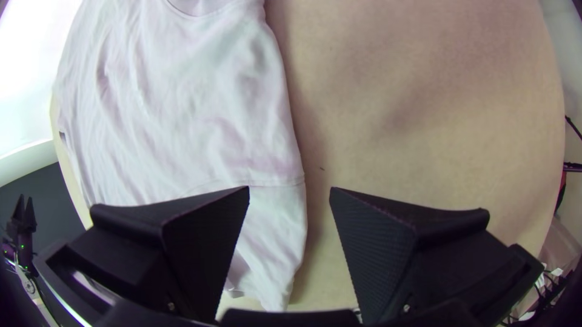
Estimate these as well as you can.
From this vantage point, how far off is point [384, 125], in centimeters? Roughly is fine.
13
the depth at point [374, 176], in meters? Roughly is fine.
0.14
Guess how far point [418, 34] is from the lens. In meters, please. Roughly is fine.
0.11
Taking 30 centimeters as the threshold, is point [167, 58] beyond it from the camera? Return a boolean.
false
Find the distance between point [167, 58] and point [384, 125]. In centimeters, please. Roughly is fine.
19
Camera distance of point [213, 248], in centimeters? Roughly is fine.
7
